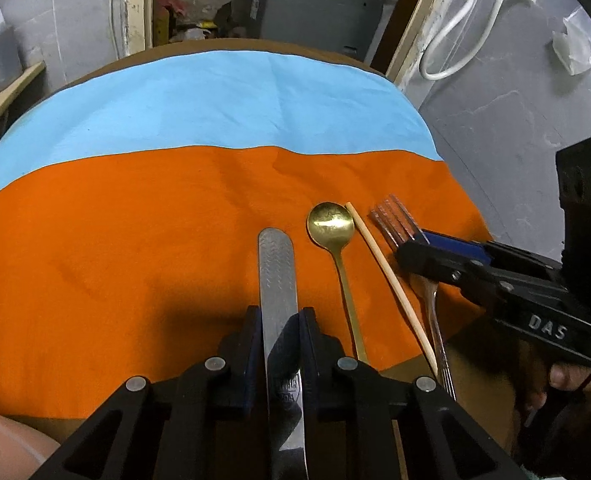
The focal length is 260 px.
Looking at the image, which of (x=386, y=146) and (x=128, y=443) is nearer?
(x=128, y=443)

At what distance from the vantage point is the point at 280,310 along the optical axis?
4.54 inches

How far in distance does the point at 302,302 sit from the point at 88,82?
29.5cm

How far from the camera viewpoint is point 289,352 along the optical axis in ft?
0.347

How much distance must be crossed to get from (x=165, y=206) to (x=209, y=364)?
3.56 inches

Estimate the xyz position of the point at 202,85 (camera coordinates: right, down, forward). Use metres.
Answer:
(-0.076, -0.131, 0.181)

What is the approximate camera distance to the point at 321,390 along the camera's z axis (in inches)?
2.69

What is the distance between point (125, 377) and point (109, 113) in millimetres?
184

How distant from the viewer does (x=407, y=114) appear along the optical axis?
26.0 centimetres

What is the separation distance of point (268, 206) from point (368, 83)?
8.71 inches

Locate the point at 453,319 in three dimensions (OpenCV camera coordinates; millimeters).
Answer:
(103, 50, 140)

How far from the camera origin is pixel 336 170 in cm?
18.0

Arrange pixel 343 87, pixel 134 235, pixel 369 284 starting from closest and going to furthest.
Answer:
1. pixel 134 235
2. pixel 369 284
3. pixel 343 87

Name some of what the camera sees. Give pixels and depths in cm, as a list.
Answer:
- light blue cloth (207,98): 17.5 cm
- silver fork (397,225): 15.5 cm
- silver table knife (277,276): 12.4 cm
- gold spoon (331,225): 14.5 cm
- brown table (477,372): 12.2 cm
- orange cloth (115,251): 10.8 cm

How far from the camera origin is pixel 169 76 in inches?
7.04

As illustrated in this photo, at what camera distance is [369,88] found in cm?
25.0

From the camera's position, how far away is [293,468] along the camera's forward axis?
0.080 m

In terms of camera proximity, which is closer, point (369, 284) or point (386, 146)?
point (369, 284)
